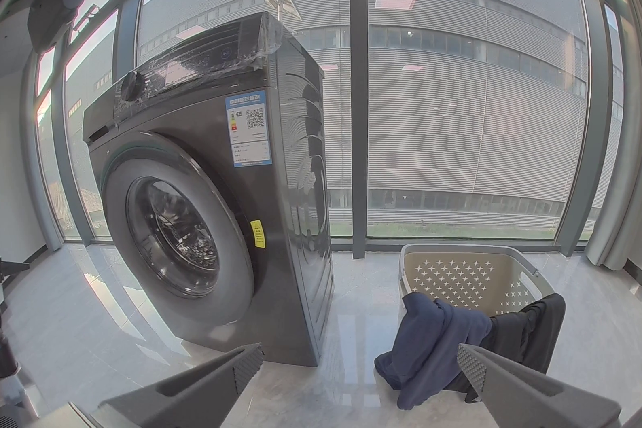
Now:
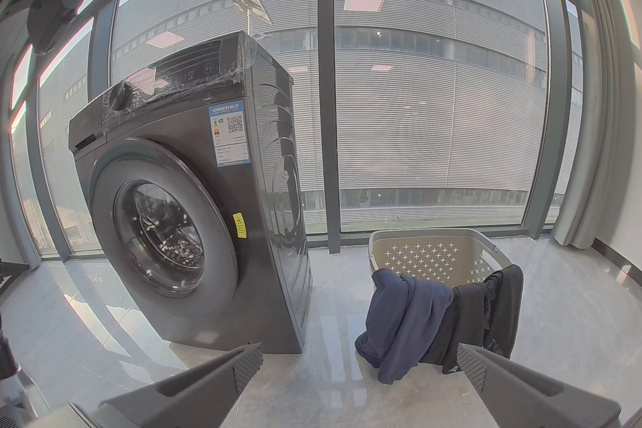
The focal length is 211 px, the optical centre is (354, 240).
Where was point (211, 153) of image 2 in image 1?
[228, 152]
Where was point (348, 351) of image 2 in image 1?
[365, 367]
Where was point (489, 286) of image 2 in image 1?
[529, 317]
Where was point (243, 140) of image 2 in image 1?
[264, 138]
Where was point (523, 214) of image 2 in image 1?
[556, 228]
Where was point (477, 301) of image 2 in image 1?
[515, 333]
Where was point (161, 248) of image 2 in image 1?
[177, 246]
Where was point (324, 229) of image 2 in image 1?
[349, 232]
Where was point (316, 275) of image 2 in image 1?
[338, 281]
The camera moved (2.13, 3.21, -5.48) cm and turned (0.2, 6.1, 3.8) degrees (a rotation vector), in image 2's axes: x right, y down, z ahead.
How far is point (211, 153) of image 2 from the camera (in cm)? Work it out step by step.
Match in image 1: (228, 152)
Lens distortion: too large to triangulate
Estimated depth: about 31.7 cm
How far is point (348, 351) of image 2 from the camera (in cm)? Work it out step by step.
Match in image 1: (365, 367)
Lens distortion: too large to triangulate
Estimated depth: about 65.3 cm
